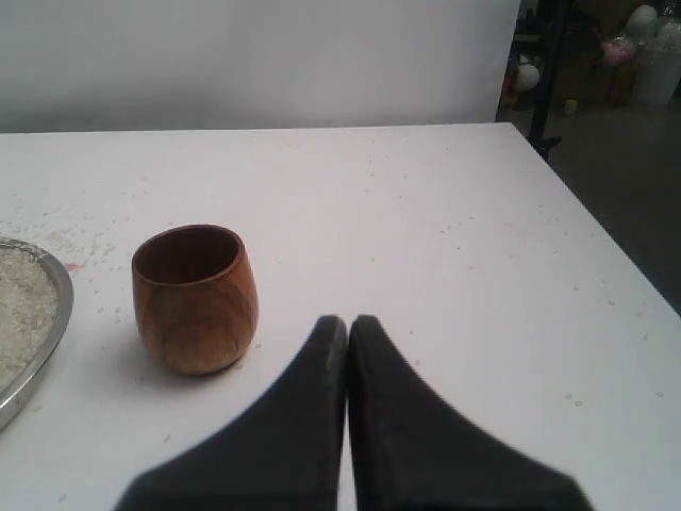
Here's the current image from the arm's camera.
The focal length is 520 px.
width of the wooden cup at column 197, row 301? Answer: 7.5 centimeters
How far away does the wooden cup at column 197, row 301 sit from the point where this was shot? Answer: 31.0 centimeters
